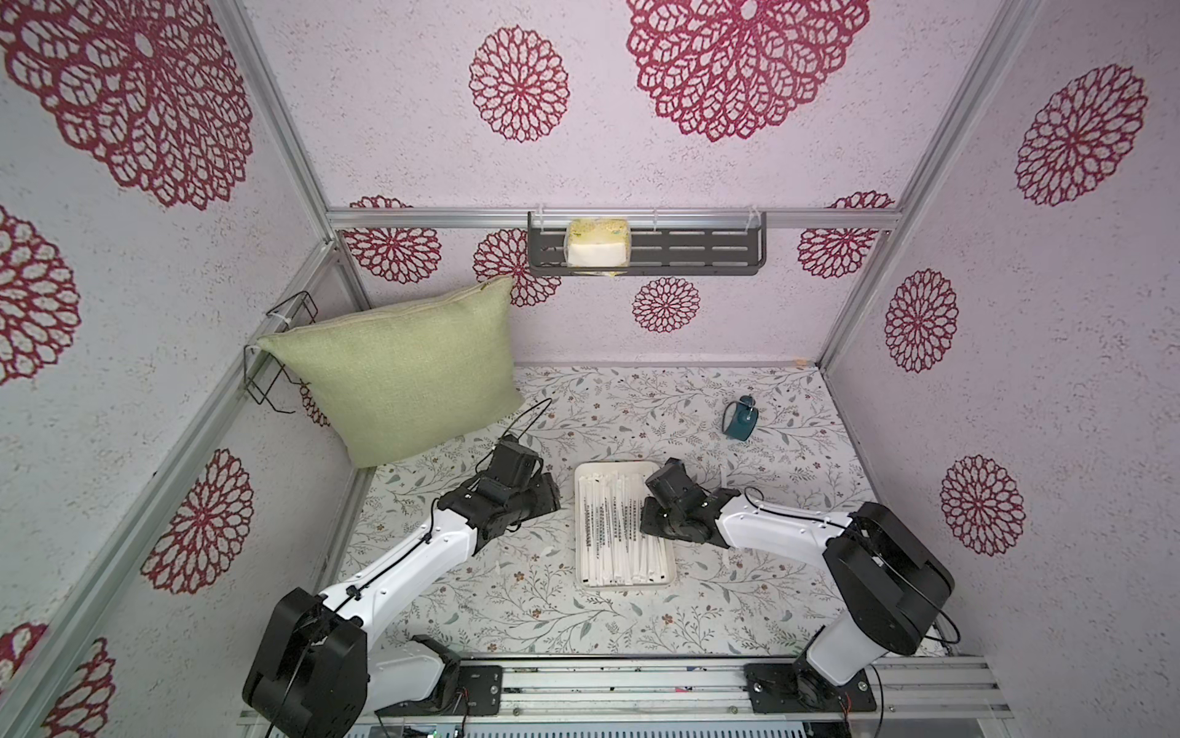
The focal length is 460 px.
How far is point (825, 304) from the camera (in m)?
1.15
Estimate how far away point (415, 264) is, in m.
1.05
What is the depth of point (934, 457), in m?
0.90
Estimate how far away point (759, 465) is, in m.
1.04
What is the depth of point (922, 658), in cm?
79.5
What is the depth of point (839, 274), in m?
1.09
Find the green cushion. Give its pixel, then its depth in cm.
(439, 367), 83.4 cm
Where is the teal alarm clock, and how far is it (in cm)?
(745, 414), 102.3 cm
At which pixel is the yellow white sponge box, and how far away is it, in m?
(599, 246), 0.921 m
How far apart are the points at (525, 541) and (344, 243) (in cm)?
75.0
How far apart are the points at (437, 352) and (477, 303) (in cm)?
11.7
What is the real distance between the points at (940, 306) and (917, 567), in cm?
63.7
